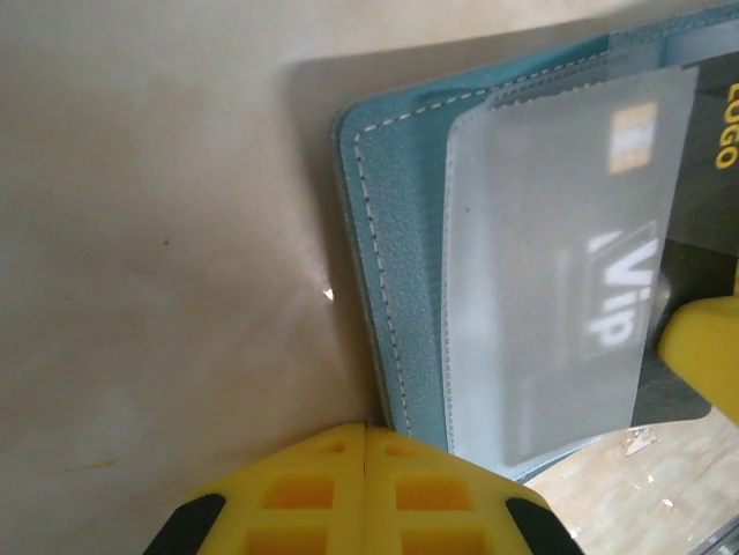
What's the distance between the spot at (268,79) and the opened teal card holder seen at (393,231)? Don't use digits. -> Three centimetres
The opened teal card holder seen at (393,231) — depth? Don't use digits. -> Seven centimetres
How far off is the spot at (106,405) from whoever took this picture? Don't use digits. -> Seven centimetres
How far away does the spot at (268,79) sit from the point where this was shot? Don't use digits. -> Six centimetres
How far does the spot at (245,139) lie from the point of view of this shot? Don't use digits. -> Six centimetres
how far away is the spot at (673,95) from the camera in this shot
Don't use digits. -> Eight centimetres
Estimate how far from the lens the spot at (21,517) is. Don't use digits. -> Seven centimetres
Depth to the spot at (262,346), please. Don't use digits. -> Eight centimetres
